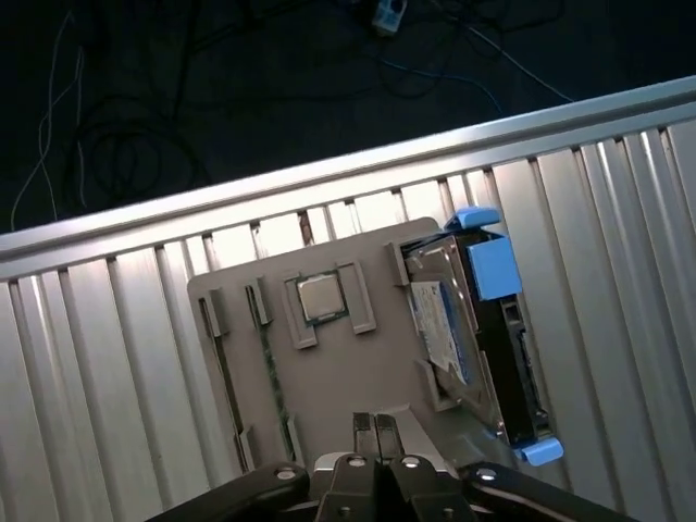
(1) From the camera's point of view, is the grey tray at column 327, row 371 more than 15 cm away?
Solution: Yes
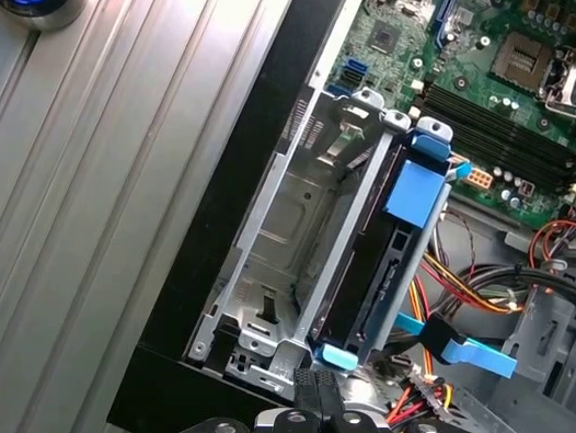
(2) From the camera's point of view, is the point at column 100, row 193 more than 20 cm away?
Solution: Yes
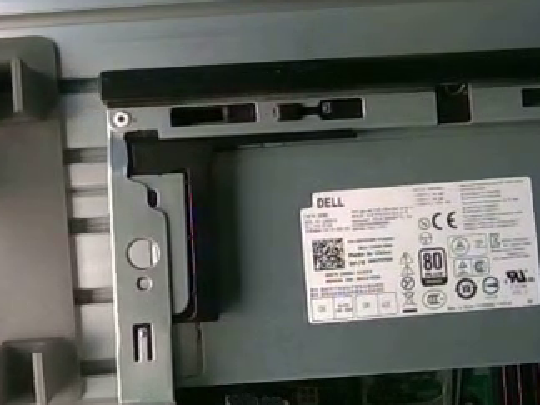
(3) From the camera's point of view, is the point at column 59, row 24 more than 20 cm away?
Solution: Yes
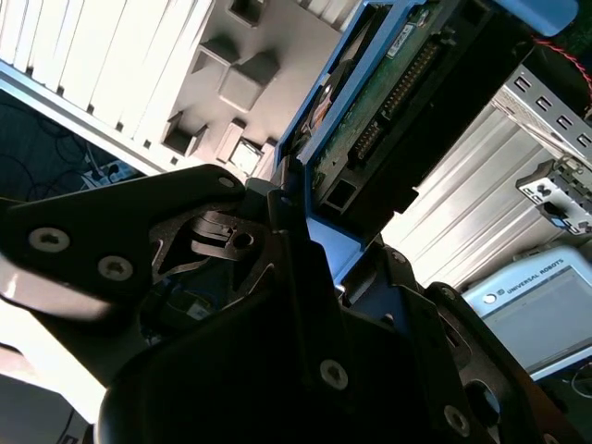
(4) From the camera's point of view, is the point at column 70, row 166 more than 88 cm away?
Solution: Yes
